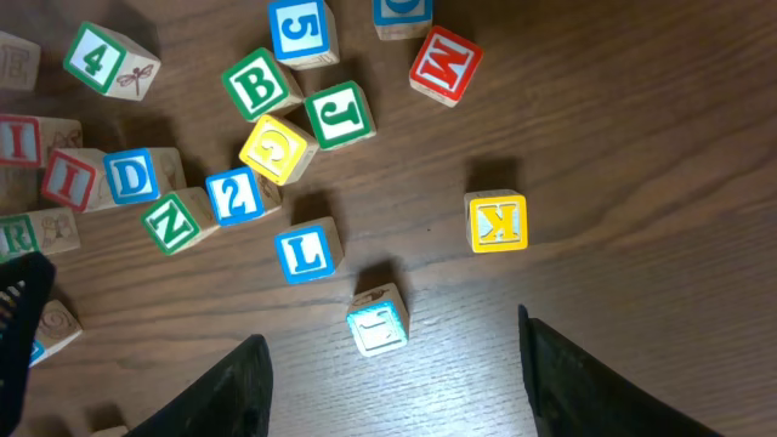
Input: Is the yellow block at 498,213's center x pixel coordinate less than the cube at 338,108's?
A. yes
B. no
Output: B
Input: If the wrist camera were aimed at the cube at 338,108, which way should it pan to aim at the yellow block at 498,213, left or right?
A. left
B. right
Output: B
